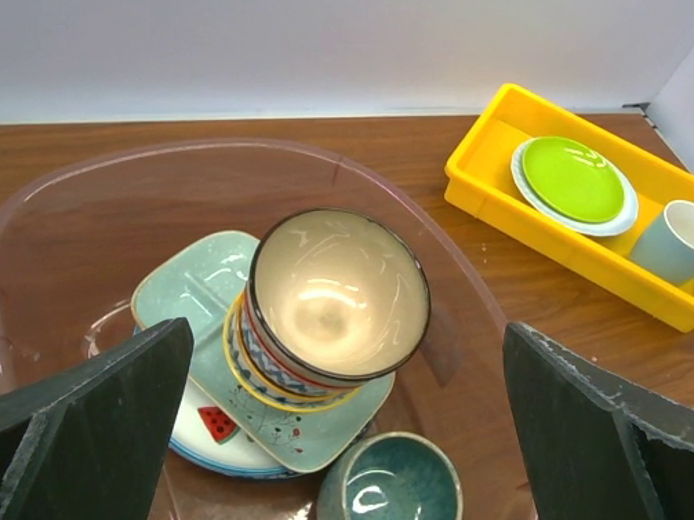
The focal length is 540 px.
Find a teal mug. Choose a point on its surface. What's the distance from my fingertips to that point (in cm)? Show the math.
Where the fingertips would meet: at (344, 332), depth ≈ 14.8 cm
Teal mug: at (391, 501), depth ≈ 44.0 cm
Ahead = object depth - fingertip depth = 44.0 - 14.8 = 29.2 cm
Right of the fingertips ≈ 2.2 cm
Down from the fingertips ≈ 18.8 cm
Distance = √(ahead² + right² + down²) = √(29.2² + 2.2² + 18.8²) = 34.8 cm
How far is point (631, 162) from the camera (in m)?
0.782
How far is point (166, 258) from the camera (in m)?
0.515
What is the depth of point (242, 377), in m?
0.389
